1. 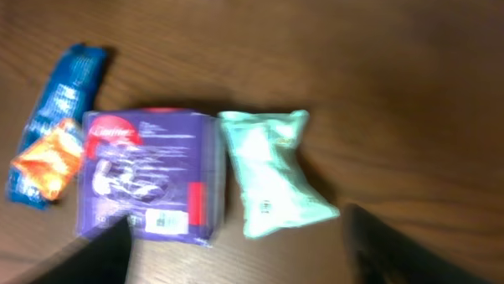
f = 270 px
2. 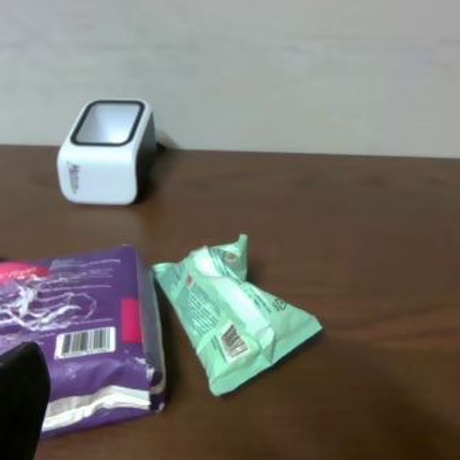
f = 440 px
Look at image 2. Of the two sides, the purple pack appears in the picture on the left.
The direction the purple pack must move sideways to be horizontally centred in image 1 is right.
